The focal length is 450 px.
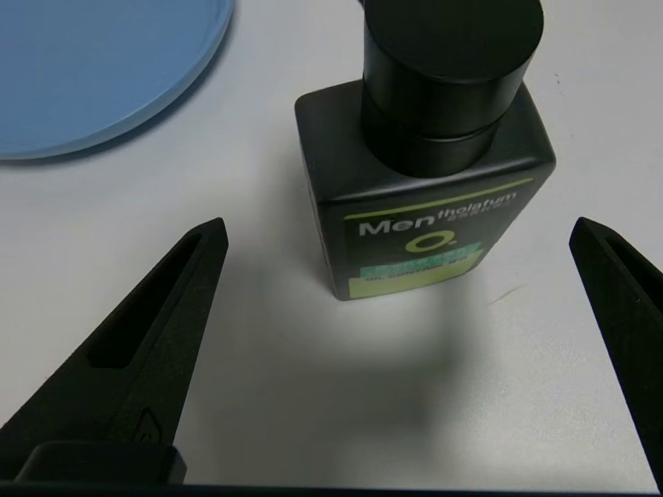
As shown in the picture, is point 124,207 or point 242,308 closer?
point 242,308

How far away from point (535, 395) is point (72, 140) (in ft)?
0.764

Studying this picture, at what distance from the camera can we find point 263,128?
0.235 meters

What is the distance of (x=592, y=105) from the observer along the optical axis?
0.747 feet

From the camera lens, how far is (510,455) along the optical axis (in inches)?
6.81

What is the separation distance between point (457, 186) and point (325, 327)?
10.8 cm

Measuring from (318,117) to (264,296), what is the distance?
0.109m

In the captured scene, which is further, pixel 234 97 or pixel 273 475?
pixel 234 97

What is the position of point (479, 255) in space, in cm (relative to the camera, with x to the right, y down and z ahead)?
(5.8, 0.3, 17.1)

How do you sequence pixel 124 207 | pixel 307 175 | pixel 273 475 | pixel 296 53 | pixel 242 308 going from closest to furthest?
pixel 307 175 < pixel 273 475 < pixel 242 308 < pixel 124 207 < pixel 296 53

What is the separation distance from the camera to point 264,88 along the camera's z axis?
244mm

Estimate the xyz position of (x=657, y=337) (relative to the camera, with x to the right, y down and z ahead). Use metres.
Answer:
(0.059, 0.016, 0.077)

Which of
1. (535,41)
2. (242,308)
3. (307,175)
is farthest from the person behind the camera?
(242,308)

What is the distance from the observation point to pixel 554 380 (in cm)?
18.2

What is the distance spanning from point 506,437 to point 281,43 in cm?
23.0

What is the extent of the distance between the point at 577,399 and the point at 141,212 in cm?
21.4

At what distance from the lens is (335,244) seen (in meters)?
0.127

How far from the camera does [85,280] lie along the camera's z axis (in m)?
0.212

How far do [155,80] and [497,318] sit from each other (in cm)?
21.2

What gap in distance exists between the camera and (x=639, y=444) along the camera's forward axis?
0.171 meters

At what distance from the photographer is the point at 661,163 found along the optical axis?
0.700 ft

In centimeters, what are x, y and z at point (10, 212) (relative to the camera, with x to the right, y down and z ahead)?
(-15.7, -1.7, 22.8)

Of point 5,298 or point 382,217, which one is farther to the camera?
point 5,298
